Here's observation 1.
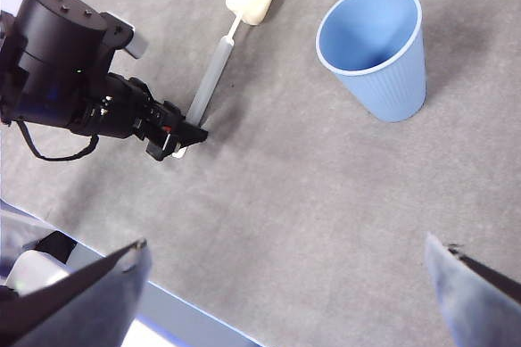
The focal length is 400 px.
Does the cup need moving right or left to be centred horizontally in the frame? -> left
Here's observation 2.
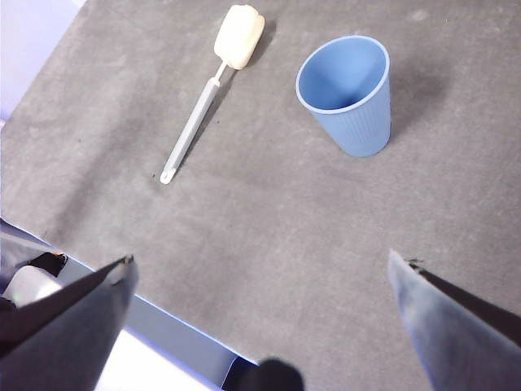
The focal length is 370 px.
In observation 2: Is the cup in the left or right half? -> right
